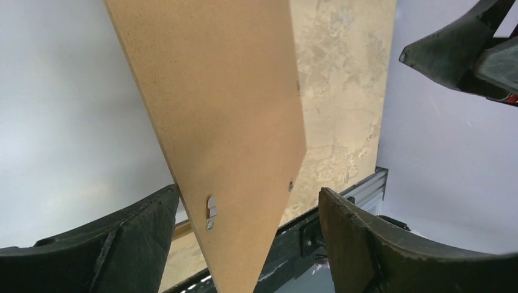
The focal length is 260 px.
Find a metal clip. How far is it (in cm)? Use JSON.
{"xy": [211, 202], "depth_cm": 17.3}
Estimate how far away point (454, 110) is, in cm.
60.6
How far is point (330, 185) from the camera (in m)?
0.539
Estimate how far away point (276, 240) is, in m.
0.451
